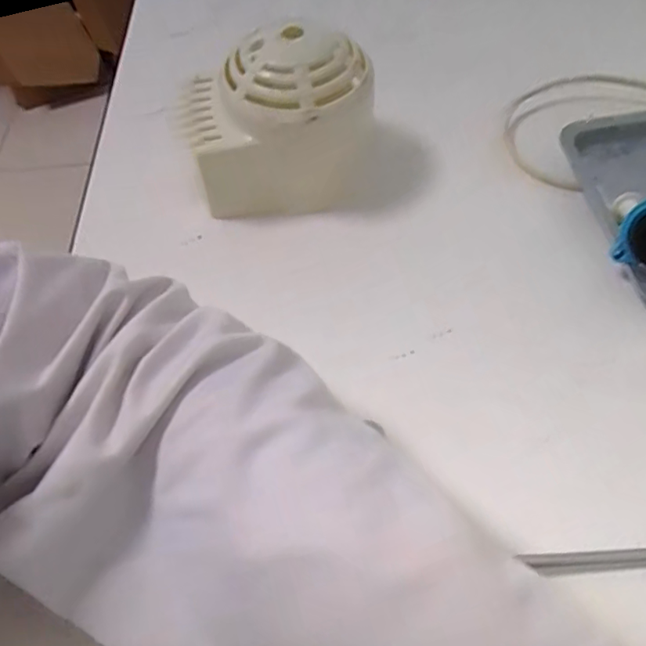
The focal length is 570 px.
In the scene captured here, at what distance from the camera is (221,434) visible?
0.580 ft

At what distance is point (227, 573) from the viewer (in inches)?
6.85

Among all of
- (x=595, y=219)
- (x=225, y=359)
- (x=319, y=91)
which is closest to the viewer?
(x=225, y=359)

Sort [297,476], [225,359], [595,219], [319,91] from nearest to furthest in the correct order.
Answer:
1. [297,476]
2. [225,359]
3. [319,91]
4. [595,219]

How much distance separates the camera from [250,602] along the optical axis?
168 mm

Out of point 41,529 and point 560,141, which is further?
point 560,141

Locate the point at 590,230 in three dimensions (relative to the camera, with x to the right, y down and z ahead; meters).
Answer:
(0.150, -0.052, 0.320)

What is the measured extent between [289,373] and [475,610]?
0.096 metres

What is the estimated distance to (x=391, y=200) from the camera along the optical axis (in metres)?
0.337

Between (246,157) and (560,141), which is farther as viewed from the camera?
(560,141)

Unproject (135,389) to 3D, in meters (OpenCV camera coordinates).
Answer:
(-0.062, 0.022, 0.189)

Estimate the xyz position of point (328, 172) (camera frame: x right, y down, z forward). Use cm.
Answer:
(0.3, -8.3, 31.4)

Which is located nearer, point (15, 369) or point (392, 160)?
point (15, 369)

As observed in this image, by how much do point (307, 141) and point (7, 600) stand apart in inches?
9.28

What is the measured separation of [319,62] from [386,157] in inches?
2.79

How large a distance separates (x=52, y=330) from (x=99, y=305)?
0.017 meters

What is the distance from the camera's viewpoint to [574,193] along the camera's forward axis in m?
0.330

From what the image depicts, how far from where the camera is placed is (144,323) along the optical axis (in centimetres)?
19.8

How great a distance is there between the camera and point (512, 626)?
0.446 feet

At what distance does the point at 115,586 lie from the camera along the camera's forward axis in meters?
0.196

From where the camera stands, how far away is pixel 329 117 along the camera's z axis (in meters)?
0.287

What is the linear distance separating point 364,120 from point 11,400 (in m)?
0.215

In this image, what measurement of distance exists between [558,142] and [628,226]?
8.5 centimetres
